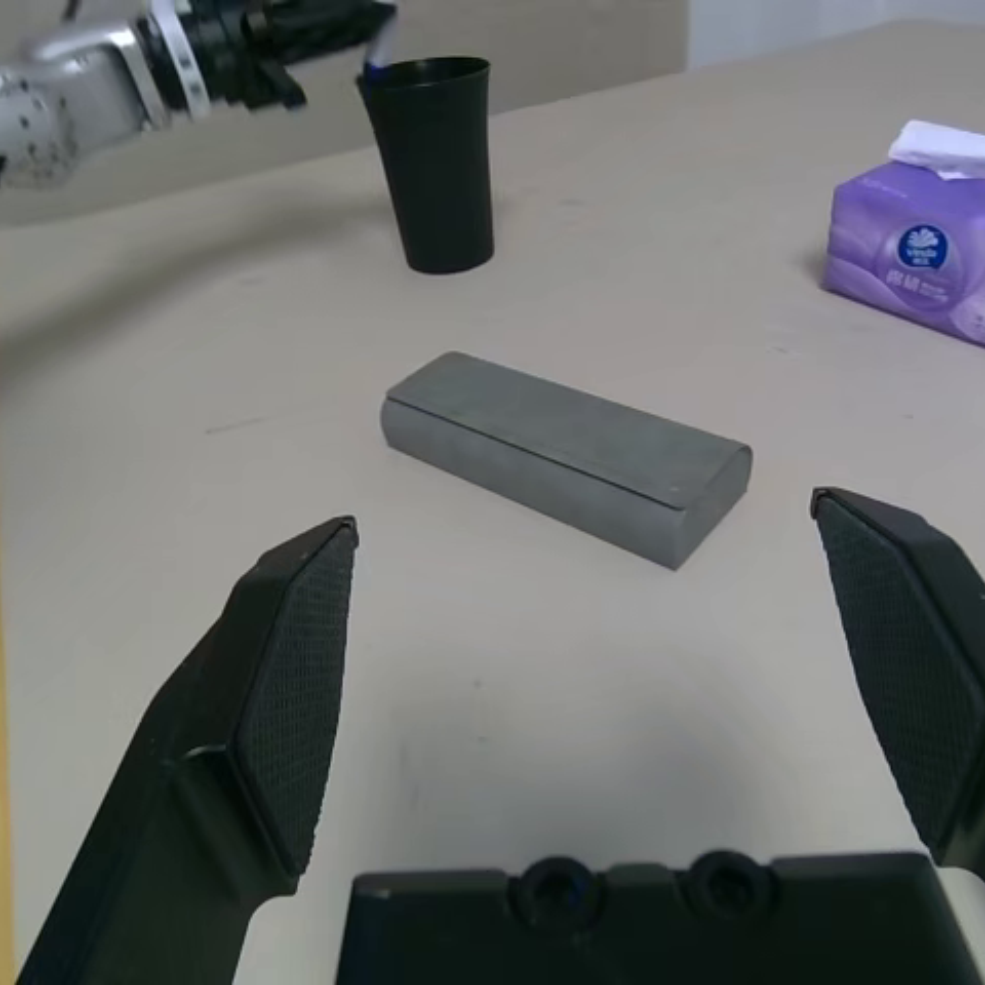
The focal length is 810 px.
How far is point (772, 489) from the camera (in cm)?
33.4
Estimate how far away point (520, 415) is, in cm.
34.6
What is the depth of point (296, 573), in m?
0.11
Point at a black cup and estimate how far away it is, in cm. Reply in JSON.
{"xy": [427, 111], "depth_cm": 47.4}
